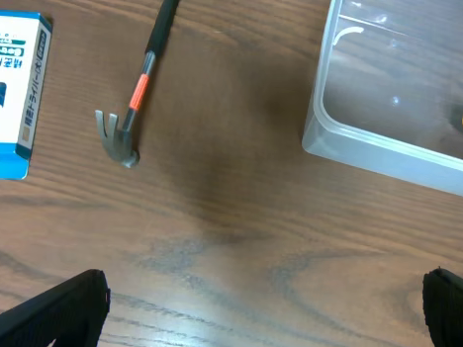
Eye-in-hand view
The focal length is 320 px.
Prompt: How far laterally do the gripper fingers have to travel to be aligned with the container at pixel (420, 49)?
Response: 16.8 cm right

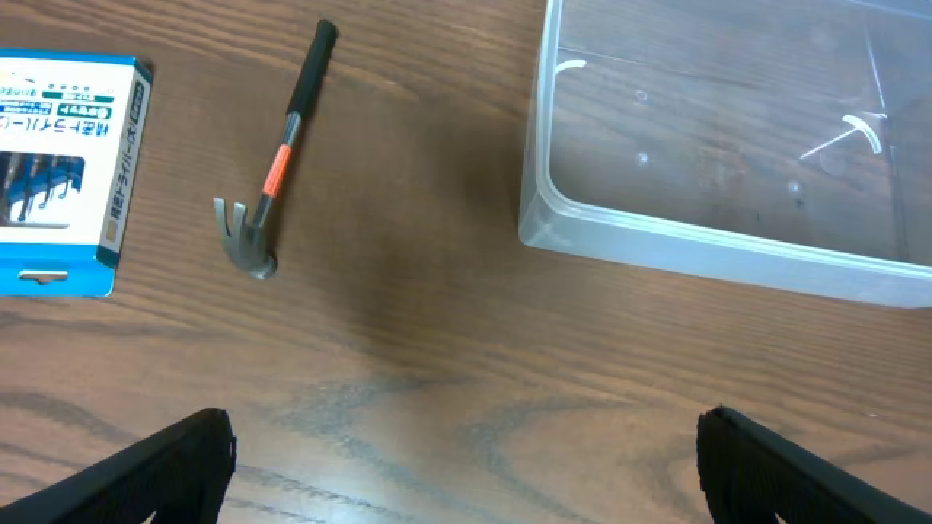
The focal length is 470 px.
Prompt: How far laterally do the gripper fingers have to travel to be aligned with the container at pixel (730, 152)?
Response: 19.8 cm right

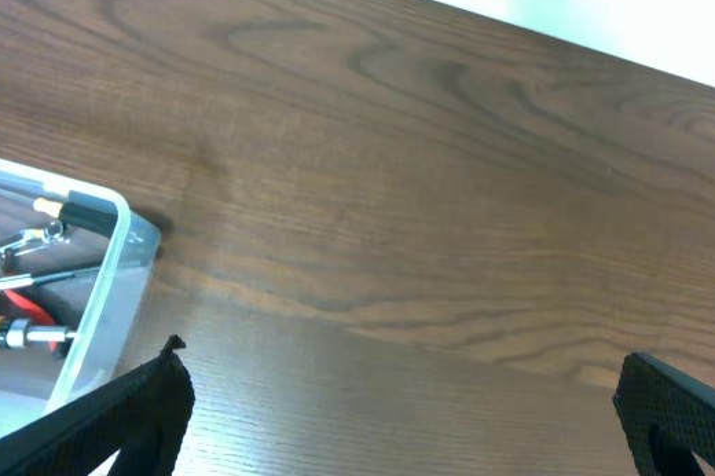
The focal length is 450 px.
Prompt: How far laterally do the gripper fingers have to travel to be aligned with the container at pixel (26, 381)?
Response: 30.7 cm left

